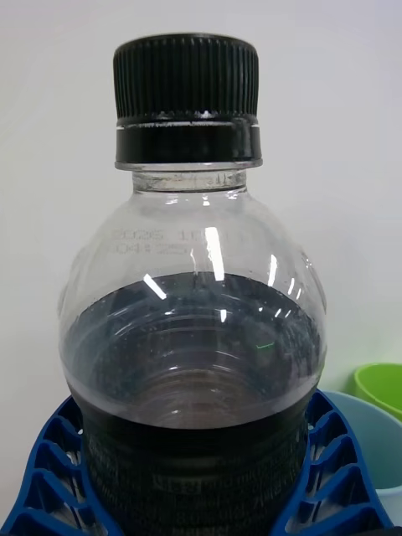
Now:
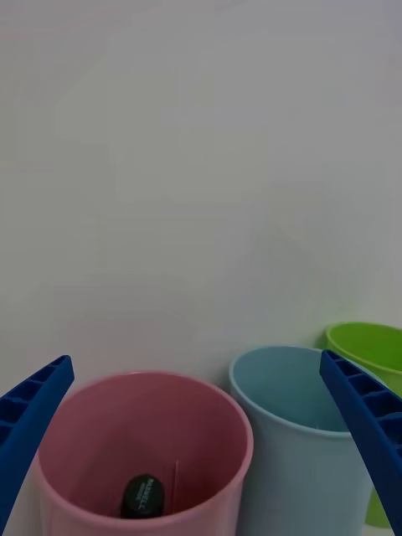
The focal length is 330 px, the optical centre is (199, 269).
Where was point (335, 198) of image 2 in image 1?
[356, 237]
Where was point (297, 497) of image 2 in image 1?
out of view
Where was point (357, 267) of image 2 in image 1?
[383, 304]
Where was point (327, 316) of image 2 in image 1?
[354, 354]
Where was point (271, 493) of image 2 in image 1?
out of view
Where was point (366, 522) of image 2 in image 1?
out of view
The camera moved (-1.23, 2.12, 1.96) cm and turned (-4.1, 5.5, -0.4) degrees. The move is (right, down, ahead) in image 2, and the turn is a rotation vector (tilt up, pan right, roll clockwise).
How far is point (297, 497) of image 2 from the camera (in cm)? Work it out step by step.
In image 1: out of view, so can't triangulate
Depth by eye ≈ 29.1 cm
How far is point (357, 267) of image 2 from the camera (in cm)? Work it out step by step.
In image 1: (383, 304)
Lens distortion: small
Without the rotation = (383, 304) rotated by (4.1, -5.5, 0.4) degrees = (343, 280)
Shift in x = 343 − 357 = -14 px
Pixels from centre = 343 − 199 = 144 px
Depth = (focal length × move right − pixels from centre × move ahead) / shift = (330 × (-1.23) − 144 × 1.96) / (-14) = (-405.9 − 282.24) / (-14) = -688.14 / (-14) = 49.2 cm
